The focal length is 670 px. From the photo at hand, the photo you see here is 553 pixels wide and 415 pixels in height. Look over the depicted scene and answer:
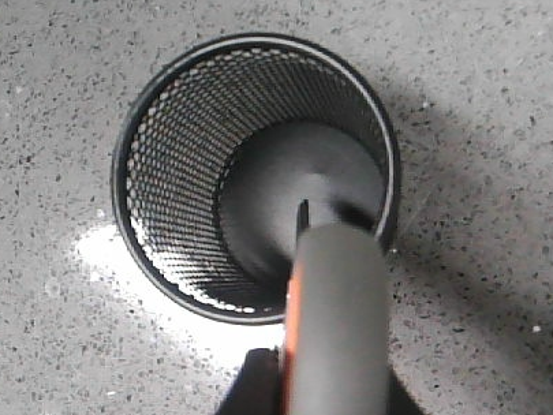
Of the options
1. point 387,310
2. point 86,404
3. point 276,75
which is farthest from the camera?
point 86,404

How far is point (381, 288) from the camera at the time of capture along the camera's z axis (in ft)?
0.26

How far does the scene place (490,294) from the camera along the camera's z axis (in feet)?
0.90

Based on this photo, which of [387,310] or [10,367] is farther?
[10,367]

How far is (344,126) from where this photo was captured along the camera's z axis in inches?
10.94

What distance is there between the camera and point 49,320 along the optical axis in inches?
12.22

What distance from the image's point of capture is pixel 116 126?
12.37 inches

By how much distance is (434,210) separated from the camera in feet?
0.93

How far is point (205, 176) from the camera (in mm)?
272

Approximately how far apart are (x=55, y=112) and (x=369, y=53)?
149mm

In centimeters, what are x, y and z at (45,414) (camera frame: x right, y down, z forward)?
(-10.3, 9.2, 30.6)

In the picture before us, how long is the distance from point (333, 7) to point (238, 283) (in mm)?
132

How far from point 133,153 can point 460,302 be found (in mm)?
148

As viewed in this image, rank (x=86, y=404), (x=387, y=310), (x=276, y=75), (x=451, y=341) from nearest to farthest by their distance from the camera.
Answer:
1. (x=387, y=310)
2. (x=276, y=75)
3. (x=451, y=341)
4. (x=86, y=404)

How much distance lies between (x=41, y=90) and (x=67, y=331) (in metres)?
0.11

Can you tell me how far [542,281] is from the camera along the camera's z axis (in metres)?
0.27

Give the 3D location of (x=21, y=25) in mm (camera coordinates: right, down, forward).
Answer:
(-121, -87, 330)

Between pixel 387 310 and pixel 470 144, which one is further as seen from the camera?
pixel 470 144

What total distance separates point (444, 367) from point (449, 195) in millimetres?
72

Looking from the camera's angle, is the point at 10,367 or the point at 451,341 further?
the point at 10,367

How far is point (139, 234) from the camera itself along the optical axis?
0.22 m

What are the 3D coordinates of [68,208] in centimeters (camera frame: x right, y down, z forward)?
(-9.5, 0.0, 31.4)

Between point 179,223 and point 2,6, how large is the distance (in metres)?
0.16
